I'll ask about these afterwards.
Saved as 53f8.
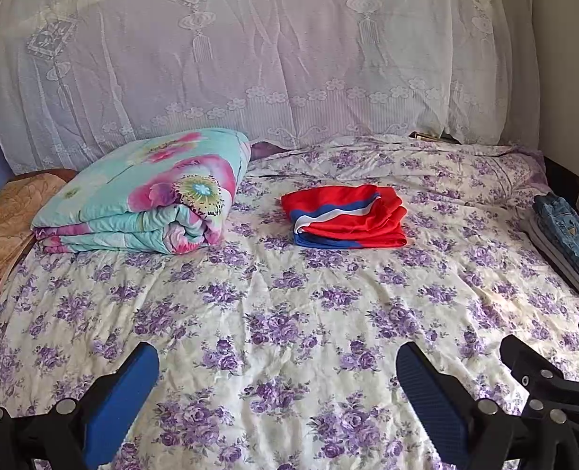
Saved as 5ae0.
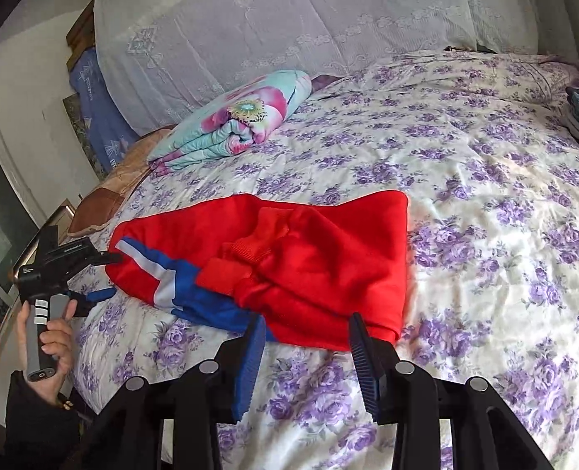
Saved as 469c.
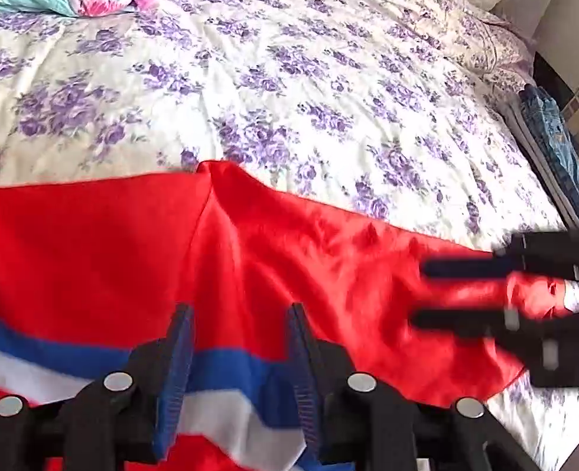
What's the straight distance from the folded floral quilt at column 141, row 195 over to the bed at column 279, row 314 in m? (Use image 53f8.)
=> Straight-line distance, the folded floral quilt at column 141, row 195 to the bed at column 279, row 314: 0.300m.
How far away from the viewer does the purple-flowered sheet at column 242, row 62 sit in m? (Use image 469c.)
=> The purple-flowered sheet at column 242, row 62 has a depth from the camera of 0.345m.
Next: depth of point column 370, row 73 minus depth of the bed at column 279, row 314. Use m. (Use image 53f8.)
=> Seen from the camera, point column 370, row 73 lies further off than the bed at column 279, row 314 by about 0.305m.
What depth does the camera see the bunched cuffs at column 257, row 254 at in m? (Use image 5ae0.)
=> The distance between the lens and the bunched cuffs at column 257, row 254 is 0.250m.
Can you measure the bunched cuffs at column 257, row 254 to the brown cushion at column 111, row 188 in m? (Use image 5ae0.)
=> As the crow flies, the bunched cuffs at column 257, row 254 to the brown cushion at column 111, row 188 is 0.692m.
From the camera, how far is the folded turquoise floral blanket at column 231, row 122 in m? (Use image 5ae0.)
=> In camera coordinates, the folded turquoise floral blanket at column 231, row 122 has a depth of 0.531m.
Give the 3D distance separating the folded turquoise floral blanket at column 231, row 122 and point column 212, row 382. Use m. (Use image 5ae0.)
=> The 3D distance between the folded turquoise floral blanket at column 231, row 122 and point column 212, row 382 comes to 0.563m.
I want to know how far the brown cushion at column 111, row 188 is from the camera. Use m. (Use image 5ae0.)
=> The distance between the camera and the brown cushion at column 111, row 188 comes out to 0.658m.
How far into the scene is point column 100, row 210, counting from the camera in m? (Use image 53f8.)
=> In camera coordinates, point column 100, row 210 has a depth of 0.445m.
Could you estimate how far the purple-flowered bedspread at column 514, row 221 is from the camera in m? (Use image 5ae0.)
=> In camera coordinates, the purple-flowered bedspread at column 514, row 221 has a depth of 0.182m.
